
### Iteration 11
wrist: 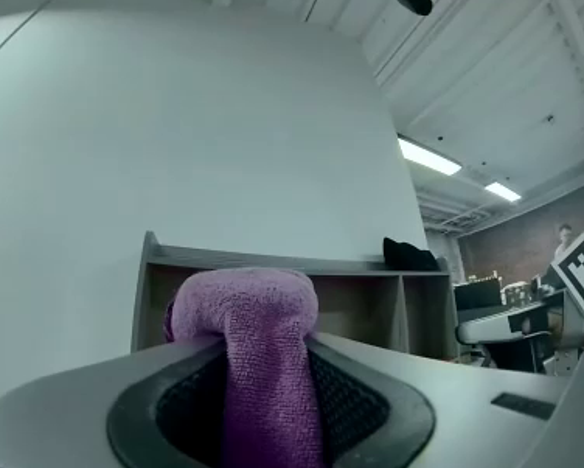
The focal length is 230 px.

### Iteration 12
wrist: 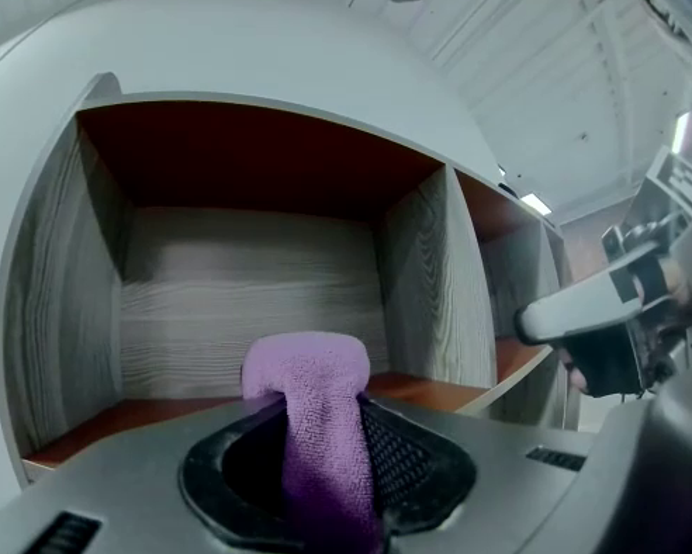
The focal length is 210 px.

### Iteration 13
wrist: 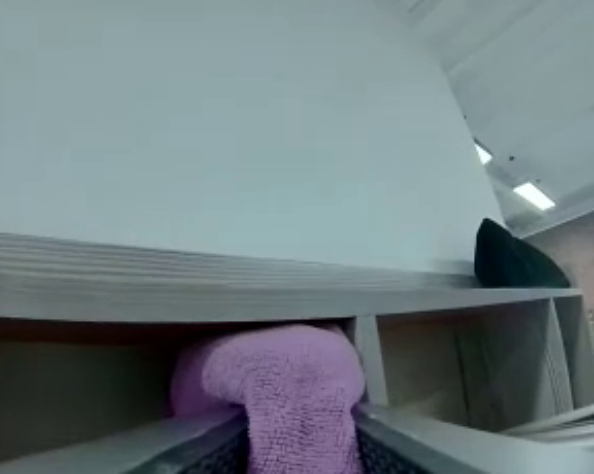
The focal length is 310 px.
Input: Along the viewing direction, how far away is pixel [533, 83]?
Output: 1.754 m, roughly.
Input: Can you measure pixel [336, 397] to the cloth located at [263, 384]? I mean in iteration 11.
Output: Just about 0.033 m.
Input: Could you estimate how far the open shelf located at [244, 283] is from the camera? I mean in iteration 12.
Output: Its depth is about 0.205 m.
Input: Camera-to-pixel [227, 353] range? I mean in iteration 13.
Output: Roughly 0.103 m from the viewpoint.
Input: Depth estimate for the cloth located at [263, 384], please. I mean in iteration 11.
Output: The camera is 0.097 m from the cloth located at [263, 384].
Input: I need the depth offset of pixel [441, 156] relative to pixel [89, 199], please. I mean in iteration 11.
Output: Just about 1.503 m.
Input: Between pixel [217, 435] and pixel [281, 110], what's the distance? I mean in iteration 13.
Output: That's roughly 0.345 m.
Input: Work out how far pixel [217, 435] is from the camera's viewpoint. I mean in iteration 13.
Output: Estimated at 0.077 m.
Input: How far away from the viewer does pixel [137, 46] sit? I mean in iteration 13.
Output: About 0.275 m.
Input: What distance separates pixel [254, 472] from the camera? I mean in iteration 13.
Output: Pixel [254, 472] sits about 0.084 m away.
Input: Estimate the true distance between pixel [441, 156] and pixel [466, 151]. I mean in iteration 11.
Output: I get 0.776 m.
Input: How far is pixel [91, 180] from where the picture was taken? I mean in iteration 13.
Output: It's roughly 0.211 m from the lens.
